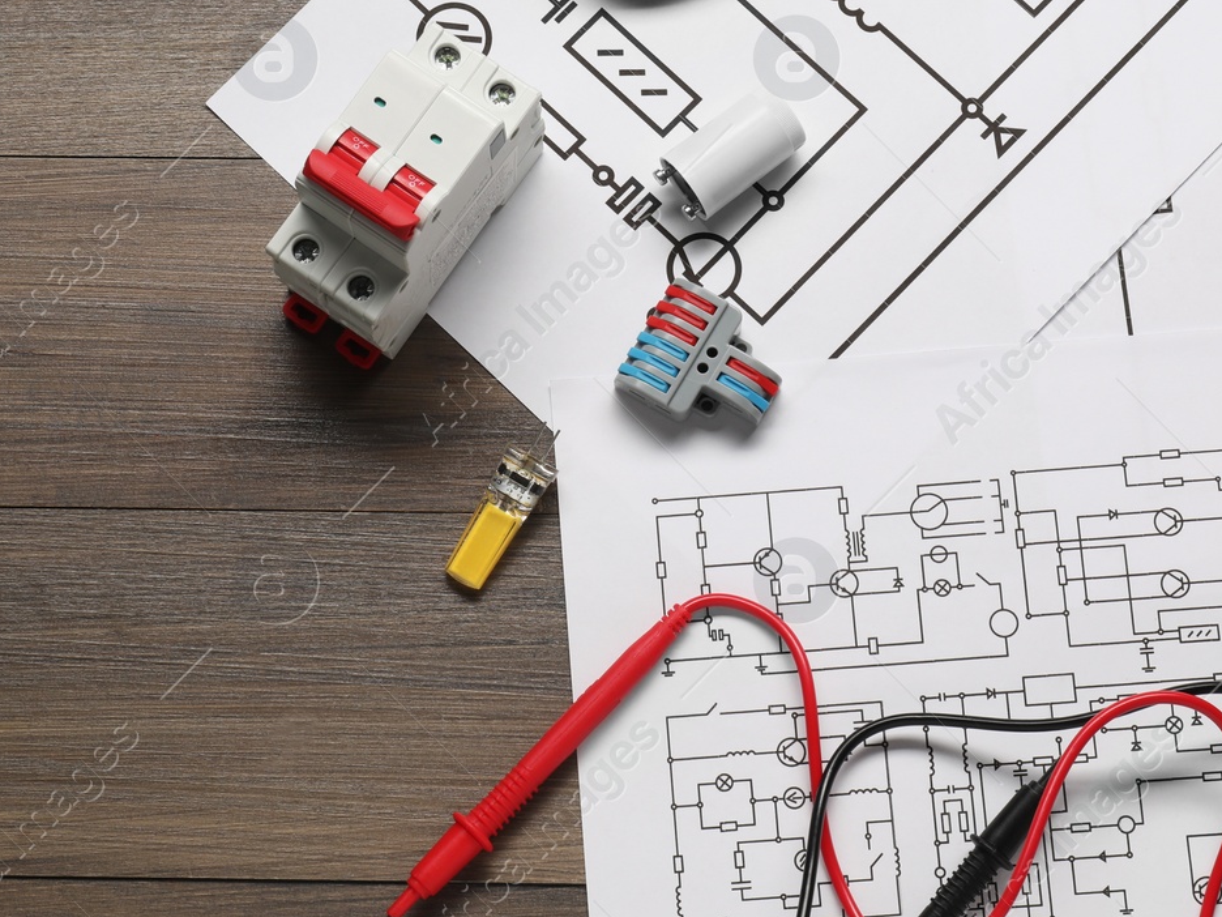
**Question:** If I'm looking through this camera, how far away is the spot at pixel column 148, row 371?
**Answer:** 0.559 m.

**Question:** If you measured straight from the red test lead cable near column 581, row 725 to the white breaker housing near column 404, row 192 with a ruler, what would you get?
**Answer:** 0.146 m.

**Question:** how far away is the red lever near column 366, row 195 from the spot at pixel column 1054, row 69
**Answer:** 0.197 m.

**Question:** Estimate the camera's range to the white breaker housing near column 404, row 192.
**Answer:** 0.506 m.

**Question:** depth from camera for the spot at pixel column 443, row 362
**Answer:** 0.557 m.

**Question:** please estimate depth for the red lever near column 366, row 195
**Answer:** 0.502 m.

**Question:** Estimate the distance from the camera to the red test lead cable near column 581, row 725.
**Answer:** 0.535 m.

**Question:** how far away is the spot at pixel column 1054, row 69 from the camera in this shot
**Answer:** 0.565 m.

